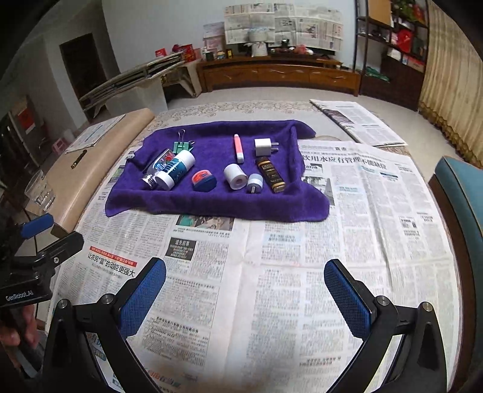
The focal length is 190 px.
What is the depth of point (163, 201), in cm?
26.2
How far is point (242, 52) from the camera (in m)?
1.542
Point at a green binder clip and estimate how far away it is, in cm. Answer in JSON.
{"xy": [180, 145], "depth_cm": 36.1}
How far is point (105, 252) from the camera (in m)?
0.243
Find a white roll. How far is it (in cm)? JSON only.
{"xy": [237, 179], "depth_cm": 27.3}
